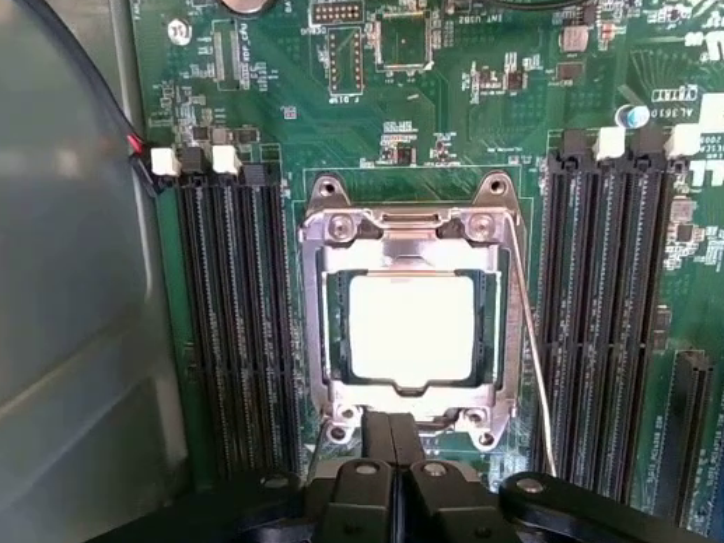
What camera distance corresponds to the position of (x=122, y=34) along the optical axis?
0.579 feet

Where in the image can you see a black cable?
[559,3]

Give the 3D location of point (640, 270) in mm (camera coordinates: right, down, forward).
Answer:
(91, 0, 182)

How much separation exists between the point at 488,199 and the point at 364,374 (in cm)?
7.5

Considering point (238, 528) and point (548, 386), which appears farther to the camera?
point (548, 386)

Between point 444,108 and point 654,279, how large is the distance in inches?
3.47

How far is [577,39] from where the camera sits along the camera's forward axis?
166mm

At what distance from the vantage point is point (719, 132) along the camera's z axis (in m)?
0.171

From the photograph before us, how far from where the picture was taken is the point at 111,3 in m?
0.171

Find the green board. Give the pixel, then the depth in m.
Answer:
[458, 87], 0.175 m

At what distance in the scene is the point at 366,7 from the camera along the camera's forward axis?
17.1 centimetres

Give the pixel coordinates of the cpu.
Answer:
(412, 329)

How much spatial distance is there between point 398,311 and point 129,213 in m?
0.097

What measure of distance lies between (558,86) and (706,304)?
0.291 feet

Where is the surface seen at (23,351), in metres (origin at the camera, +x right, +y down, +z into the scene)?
(-0.085, 0.020, 0.134)

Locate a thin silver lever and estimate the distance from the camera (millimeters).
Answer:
[535, 353], 192 millimeters

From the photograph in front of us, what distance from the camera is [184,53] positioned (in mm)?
180

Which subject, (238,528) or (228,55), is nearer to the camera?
(238,528)

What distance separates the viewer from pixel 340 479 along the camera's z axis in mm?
105

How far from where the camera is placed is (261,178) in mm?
170

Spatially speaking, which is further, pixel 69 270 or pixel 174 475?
pixel 174 475
